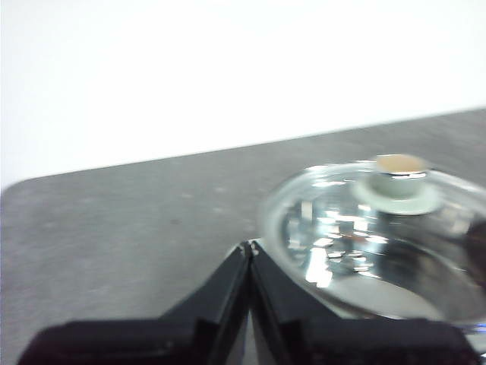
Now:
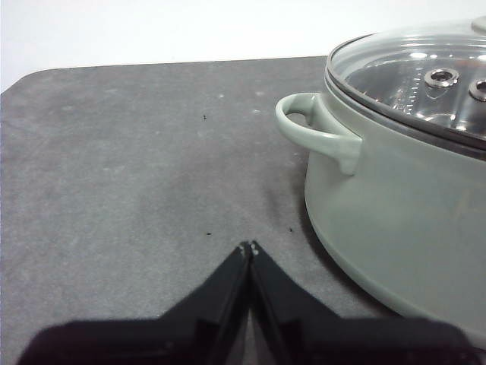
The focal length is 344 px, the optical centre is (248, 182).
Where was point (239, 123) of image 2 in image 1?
[205, 225]
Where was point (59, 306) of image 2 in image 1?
out of view
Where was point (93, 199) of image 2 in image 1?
hidden
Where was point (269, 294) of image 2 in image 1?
on the gripper
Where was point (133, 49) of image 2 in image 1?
[104, 154]
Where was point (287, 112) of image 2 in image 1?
hidden
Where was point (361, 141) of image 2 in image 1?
hidden
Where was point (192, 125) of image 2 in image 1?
[164, 232]
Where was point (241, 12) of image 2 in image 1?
[199, 115]
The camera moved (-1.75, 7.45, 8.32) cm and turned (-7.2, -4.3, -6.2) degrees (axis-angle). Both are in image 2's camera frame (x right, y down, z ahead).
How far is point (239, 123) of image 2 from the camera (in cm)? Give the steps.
Match in image 1: (205, 225)
Lens distortion: small
With the camera's turn undone = (205, 225) rotated by (7.2, 4.3, 6.2) degrees = (229, 178)
Shift in y = 178 - 123 = 55 px
Pixels from centre = 178 - 182 = -4 px
Depth = (focal length * move down - pixels from centre * move ahead) / shift = (344 * 7.45 - (-4) * 8.32) / 55 = (2562.8 - (-33.28)) / 55 = 2596.08 / 55 = 47.2 cm
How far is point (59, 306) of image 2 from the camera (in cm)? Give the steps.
Match in image 1: out of view, so can't triangulate
Estimated depth: about 24.0 cm
